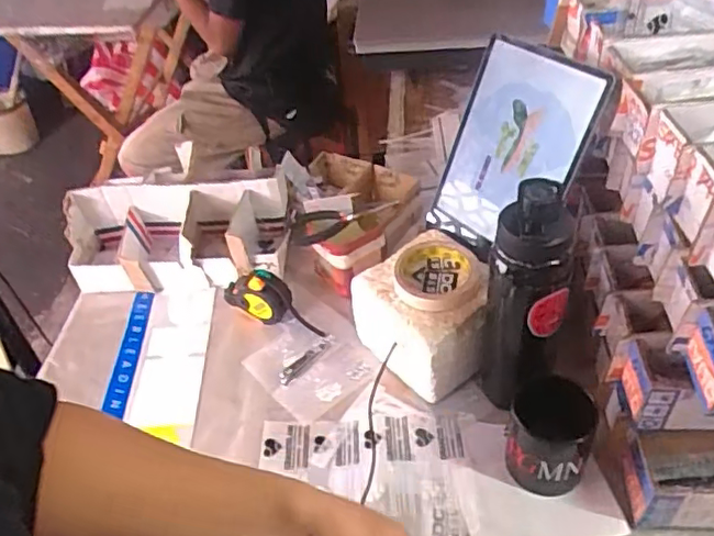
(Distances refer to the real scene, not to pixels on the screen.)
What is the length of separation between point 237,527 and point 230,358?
16.08 inches

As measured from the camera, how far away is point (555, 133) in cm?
67.8

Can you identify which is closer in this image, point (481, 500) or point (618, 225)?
point (481, 500)

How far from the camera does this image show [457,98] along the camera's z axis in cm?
139.8

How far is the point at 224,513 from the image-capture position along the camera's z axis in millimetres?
456

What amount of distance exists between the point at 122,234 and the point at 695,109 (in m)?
0.778

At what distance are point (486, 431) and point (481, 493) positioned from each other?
0.240 ft

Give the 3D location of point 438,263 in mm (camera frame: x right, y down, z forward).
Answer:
(96, -6, 767)

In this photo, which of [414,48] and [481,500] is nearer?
[481,500]

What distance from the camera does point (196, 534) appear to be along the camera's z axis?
45.5cm

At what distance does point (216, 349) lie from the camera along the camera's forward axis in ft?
2.882

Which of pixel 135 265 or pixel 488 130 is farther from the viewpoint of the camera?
pixel 135 265

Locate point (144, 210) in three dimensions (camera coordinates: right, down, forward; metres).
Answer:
(-0.318, -0.086, 0.976)

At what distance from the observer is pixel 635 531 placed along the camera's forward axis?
2.052 ft

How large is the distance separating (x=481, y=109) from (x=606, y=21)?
0.549ft

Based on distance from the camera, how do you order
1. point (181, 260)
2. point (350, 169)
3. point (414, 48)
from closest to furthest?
point (181, 260)
point (350, 169)
point (414, 48)

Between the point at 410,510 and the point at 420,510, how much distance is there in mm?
10

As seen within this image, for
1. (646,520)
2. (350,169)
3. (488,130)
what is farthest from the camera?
(350,169)

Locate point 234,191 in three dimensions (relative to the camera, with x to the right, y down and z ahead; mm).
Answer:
(-180, -112, 960)

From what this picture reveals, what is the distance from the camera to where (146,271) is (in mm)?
919

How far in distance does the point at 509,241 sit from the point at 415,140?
2.264ft

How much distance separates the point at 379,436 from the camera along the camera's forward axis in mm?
731

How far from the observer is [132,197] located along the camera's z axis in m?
0.961
